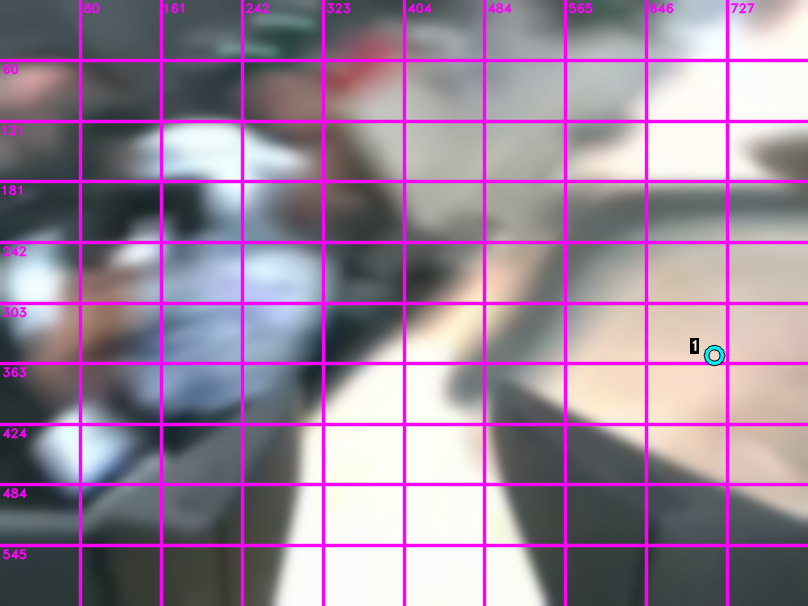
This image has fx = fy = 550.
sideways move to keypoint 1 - 0.17 meters right.
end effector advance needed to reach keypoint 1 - 0.14 meters.
